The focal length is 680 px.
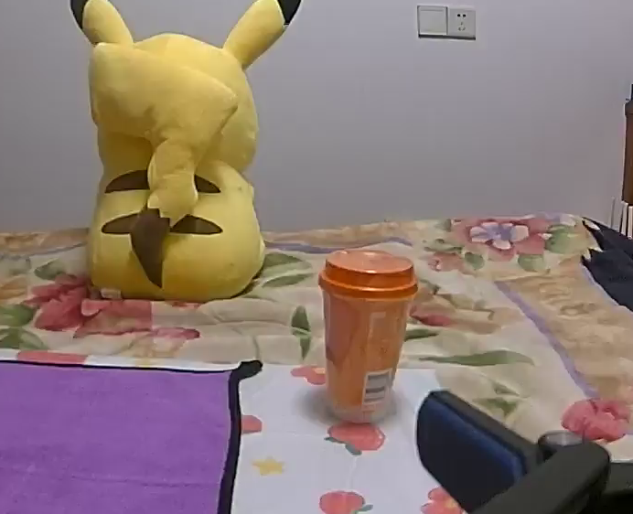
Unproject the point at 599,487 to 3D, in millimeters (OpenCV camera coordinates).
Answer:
(39, 31, 82)

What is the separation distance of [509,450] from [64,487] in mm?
414

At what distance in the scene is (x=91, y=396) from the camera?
1.870 feet

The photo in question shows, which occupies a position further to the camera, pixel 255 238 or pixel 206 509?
pixel 255 238

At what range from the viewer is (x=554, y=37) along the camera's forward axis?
1.83 metres

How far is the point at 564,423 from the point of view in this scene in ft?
1.97

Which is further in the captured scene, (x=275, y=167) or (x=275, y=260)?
(x=275, y=167)

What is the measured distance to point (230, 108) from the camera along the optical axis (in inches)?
33.12

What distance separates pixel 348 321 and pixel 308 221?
55.13 inches

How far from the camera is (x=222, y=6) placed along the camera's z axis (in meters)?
1.76

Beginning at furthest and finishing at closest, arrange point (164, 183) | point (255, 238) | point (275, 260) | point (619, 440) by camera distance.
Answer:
point (275, 260) → point (255, 238) → point (164, 183) → point (619, 440)

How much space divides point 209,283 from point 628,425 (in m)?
0.54

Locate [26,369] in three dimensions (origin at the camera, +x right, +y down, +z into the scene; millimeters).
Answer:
(-281, 112, 614)

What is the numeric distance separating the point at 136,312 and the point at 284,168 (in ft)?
3.64

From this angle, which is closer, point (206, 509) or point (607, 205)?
point (206, 509)

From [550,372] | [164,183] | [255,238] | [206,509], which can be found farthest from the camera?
[255,238]

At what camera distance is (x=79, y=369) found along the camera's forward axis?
0.62 meters

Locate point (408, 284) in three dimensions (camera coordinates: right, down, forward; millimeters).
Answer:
(74, 22, 540)

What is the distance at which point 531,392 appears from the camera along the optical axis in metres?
0.65

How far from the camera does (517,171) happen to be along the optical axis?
76.39 inches

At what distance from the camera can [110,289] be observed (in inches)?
34.23

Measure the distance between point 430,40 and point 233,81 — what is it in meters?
1.09

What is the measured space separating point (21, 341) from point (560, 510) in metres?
0.76
